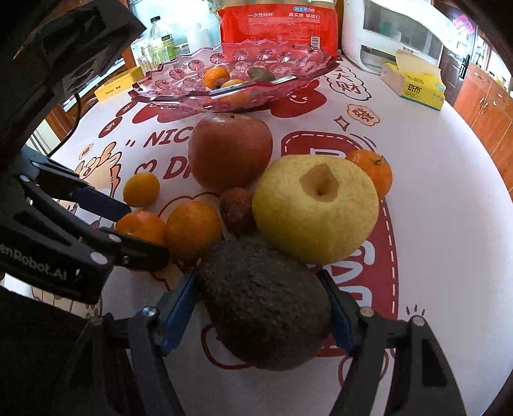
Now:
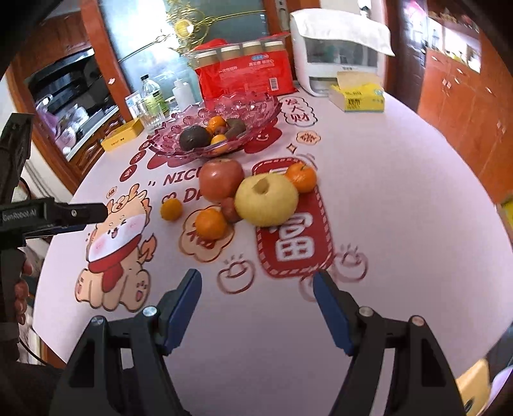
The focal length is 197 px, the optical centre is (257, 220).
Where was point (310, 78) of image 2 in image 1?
[362, 48]
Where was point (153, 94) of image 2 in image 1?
[162, 38]
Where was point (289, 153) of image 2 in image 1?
[339, 129]
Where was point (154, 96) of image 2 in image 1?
[162, 39]
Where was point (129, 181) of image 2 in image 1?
[107, 138]
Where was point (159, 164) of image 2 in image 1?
[147, 117]
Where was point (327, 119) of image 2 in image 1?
[382, 99]
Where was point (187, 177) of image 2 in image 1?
[178, 138]
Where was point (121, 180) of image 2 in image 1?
[100, 136]
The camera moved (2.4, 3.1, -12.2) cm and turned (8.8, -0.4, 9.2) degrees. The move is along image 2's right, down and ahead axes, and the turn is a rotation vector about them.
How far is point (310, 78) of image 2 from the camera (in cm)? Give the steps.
In image 1: (362, 48)
Lens distortion: too large to triangulate
Depth: about 44.2 cm
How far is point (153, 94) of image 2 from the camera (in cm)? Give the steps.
In image 1: (162, 38)
Lens distortion: too large to triangulate
Depth: about 51.7 cm
